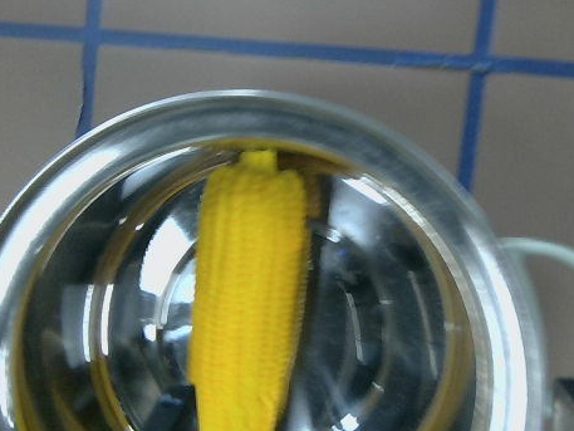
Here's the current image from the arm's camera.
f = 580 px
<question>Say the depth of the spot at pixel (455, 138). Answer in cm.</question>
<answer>34.1 cm.</answer>
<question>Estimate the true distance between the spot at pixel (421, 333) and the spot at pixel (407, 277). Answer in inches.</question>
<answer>1.1 in.</answer>
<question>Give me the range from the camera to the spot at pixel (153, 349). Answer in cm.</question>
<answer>33.8 cm.</answer>
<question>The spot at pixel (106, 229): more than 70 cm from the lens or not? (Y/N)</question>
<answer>N.</answer>
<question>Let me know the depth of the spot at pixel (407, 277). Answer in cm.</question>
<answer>29.2 cm.</answer>
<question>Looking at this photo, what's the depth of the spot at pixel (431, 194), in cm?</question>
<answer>21.7 cm.</answer>
